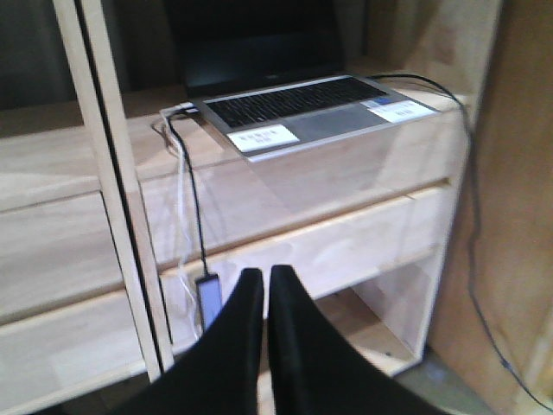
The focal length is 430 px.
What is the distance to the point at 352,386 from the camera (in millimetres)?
64

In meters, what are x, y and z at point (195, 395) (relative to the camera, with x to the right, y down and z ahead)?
(-0.010, 0.030, 0.063)

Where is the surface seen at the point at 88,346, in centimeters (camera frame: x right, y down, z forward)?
(-24.4, 21.4, 59.0)

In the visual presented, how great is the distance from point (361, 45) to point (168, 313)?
2.201 ft

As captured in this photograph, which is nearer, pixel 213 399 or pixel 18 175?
pixel 213 399

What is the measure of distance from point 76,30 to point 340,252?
0.52m

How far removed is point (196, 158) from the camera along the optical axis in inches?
21.13

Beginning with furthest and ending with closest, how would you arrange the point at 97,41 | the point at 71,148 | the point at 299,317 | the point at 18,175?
the point at 71,148 → the point at 18,175 → the point at 97,41 → the point at 299,317

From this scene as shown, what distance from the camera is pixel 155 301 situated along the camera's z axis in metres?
0.60

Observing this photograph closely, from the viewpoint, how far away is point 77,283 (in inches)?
21.26

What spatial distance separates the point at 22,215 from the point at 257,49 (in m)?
0.44

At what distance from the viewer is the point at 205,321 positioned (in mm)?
637

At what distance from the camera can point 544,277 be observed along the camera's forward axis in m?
0.83

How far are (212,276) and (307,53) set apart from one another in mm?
416

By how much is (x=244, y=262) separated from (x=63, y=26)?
1.272 ft

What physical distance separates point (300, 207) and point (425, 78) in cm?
31.6

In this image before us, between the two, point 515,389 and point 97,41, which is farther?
point 515,389

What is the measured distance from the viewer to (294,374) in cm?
6.8

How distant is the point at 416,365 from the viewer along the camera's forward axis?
117.5cm

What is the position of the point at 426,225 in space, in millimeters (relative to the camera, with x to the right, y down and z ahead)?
(298, 66, 798)

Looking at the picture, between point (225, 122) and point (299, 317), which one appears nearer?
point (299, 317)

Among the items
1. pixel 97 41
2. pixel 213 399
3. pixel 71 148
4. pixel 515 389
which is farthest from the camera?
pixel 515 389

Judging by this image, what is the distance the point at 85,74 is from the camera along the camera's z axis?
434mm
